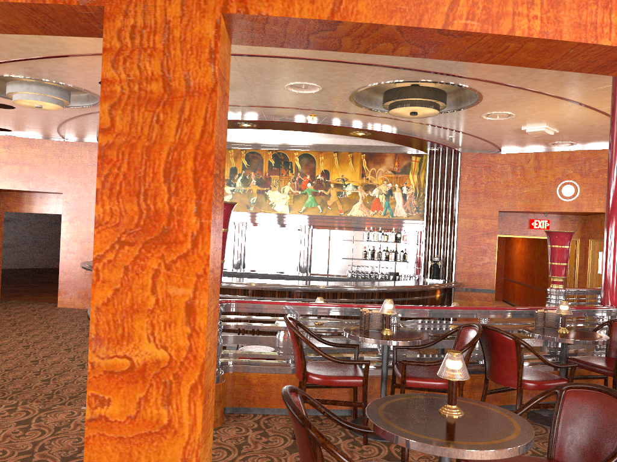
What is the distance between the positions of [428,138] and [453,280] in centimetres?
289

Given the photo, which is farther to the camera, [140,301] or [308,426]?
[308,426]

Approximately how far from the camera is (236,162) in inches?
443

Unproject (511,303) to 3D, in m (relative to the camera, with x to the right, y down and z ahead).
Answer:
(6.00, 1.92, 15.77)

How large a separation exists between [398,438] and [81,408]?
3.06 meters

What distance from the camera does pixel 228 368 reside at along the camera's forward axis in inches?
163

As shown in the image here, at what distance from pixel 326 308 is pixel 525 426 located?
2.30 meters

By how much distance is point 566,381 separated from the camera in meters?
3.89

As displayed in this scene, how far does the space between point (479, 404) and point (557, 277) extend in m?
5.34

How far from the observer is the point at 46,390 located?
5762mm

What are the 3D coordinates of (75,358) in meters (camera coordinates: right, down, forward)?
(-3.12, 1.61, 7.15)

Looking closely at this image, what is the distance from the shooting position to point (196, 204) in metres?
1.56

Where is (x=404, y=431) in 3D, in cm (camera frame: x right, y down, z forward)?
(35, 70, 193)

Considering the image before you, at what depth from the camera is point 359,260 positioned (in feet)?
36.5

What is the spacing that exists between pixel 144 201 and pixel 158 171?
0.31 ft

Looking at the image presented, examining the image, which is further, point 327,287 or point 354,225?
point 354,225

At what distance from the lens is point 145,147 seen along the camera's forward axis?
5.11 feet

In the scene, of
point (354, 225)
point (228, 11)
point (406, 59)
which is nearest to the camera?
point (228, 11)

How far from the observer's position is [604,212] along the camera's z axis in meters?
9.30

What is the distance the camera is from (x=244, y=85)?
6.53 m

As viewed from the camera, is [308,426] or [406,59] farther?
[406,59]

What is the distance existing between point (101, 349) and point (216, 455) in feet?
6.83

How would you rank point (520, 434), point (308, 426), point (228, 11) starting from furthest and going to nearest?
1. point (520, 434)
2. point (308, 426)
3. point (228, 11)
